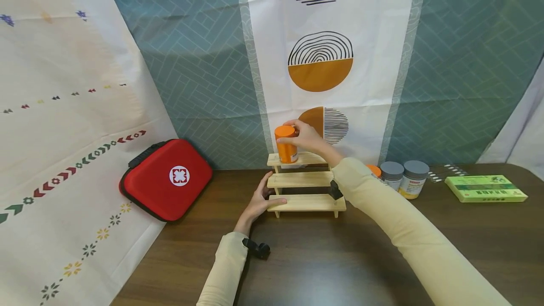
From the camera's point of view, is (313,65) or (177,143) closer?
(313,65)

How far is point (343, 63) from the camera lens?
1.562 ft

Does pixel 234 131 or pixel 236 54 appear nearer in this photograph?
pixel 236 54

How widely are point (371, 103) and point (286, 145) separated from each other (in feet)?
0.841

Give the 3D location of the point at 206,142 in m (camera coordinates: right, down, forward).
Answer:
(-0.225, -0.042, 0.660)

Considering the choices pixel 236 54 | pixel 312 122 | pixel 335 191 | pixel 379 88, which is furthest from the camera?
pixel 312 122

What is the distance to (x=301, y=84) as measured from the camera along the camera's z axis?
0.511m

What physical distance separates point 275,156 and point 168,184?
1.033 ft

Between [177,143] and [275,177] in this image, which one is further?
[177,143]

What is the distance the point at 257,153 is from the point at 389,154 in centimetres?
41.3

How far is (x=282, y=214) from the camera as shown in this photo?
554 mm

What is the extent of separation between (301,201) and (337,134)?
250mm

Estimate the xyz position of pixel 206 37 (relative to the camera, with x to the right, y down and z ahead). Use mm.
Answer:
(-148, -280, 436)

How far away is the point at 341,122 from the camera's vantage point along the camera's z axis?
57.4 cm

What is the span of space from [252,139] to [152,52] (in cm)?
33.8

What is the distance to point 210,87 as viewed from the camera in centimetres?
51.1

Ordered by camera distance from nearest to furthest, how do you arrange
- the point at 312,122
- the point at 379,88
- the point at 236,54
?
the point at 236,54 < the point at 379,88 < the point at 312,122

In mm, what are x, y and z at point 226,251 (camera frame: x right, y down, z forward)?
(-103, 233, 427)

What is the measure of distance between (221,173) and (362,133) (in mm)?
518

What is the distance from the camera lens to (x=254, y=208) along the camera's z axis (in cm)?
50.9

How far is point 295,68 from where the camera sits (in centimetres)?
48.7

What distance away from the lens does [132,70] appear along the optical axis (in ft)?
1.557

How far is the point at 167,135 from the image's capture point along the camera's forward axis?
62.3 cm
